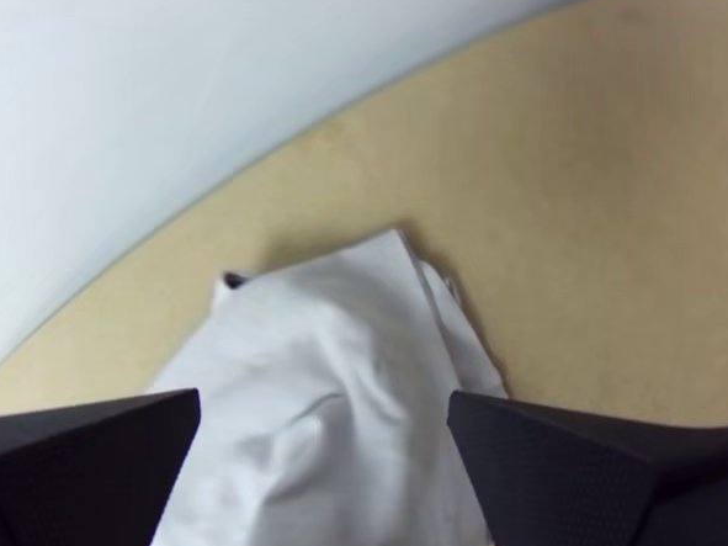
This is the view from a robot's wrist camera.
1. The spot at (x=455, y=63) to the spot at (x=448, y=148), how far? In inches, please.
3.6 in
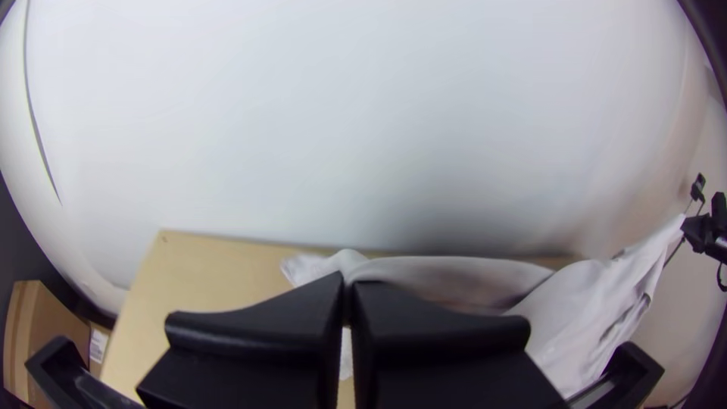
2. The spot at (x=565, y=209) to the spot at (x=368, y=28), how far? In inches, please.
25.1 in
